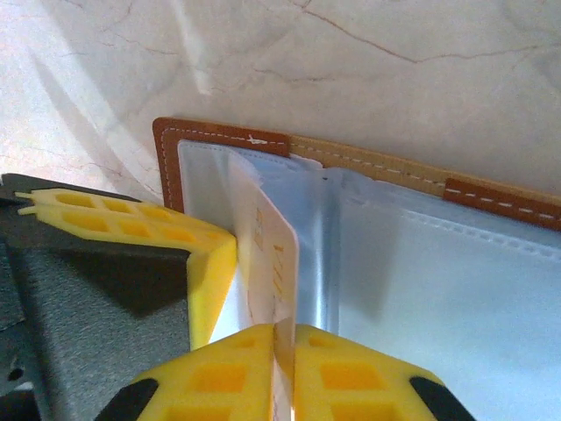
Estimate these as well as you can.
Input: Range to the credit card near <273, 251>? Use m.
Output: about 0.09 m
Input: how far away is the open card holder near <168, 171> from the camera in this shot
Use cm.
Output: about 13 cm
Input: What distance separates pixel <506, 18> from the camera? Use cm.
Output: about 6 cm
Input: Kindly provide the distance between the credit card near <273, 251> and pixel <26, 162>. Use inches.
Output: about 8 in
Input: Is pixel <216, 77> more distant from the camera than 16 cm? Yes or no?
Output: no
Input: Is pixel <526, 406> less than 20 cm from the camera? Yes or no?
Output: yes
